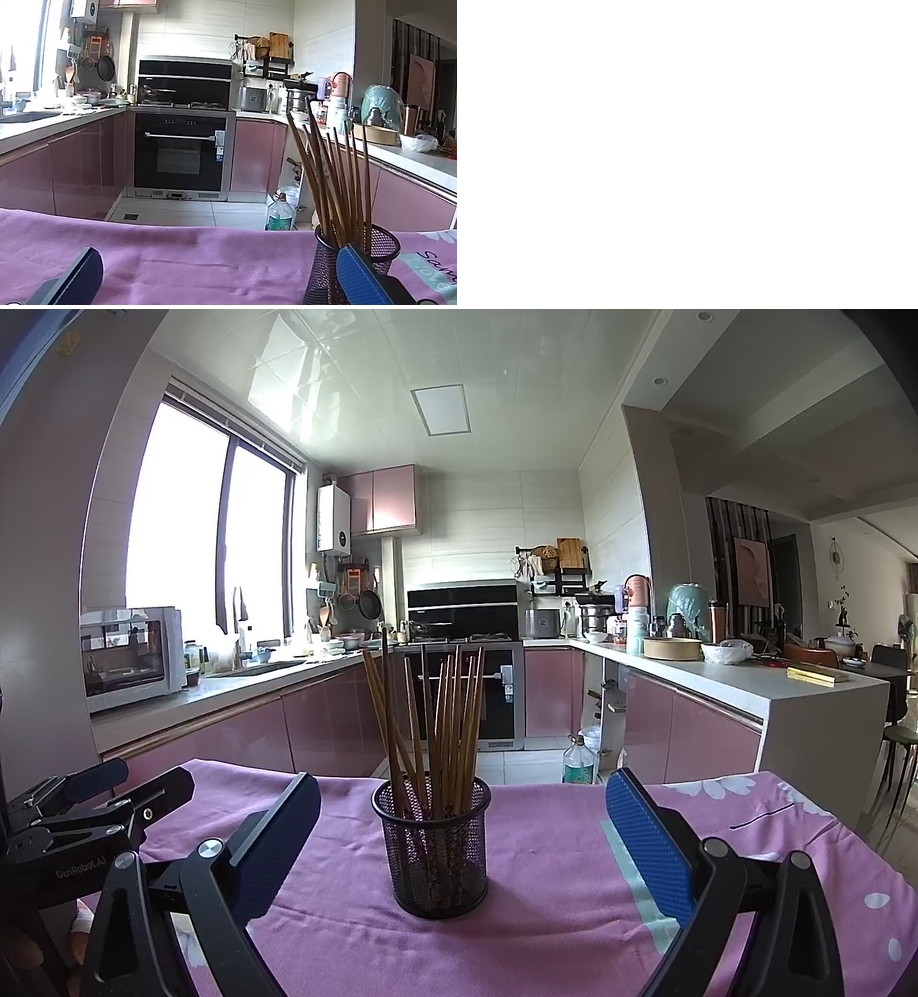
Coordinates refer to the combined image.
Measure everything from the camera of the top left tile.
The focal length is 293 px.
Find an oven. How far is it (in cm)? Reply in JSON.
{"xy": [181, 153], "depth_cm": 239.4}
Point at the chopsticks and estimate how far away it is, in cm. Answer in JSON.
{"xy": [336, 181], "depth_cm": 29.3}
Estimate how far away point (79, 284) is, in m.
0.086
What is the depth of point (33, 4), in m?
1.575
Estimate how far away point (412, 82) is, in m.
2.962
